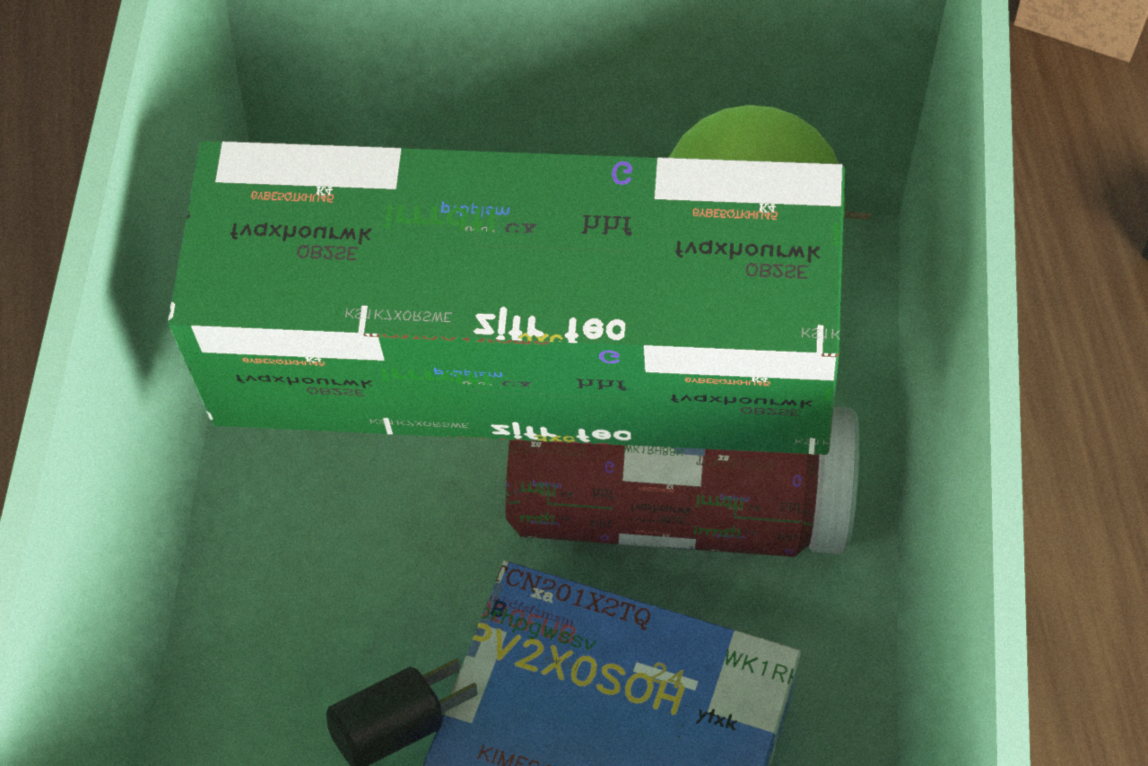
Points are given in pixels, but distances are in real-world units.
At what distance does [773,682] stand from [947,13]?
26.2 centimetres

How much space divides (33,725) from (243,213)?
175 millimetres

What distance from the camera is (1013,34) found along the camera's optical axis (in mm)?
1084

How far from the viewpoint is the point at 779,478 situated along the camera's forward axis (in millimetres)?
889

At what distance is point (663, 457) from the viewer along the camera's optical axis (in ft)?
2.92

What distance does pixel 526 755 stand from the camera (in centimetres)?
84.1

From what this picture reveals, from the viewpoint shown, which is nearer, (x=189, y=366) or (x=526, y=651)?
(x=189, y=366)

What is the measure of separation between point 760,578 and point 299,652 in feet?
0.60

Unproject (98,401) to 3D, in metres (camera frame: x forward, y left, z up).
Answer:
(0.768, 0.155, -0.006)

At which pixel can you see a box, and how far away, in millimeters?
(513, 295), 744 millimeters

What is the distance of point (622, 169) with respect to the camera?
763mm

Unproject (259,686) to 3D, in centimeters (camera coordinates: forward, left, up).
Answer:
(90.3, 12.0, -11.6)

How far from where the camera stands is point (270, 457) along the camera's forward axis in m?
0.96

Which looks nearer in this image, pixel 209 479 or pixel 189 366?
pixel 189 366

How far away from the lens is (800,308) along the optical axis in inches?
28.99

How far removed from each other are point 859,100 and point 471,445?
21.1cm

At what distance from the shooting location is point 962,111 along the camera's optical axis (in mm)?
834

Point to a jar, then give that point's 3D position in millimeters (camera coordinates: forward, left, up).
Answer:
(688, 495), at (891, -43, -42)

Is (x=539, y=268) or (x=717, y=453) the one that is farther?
(x=717, y=453)
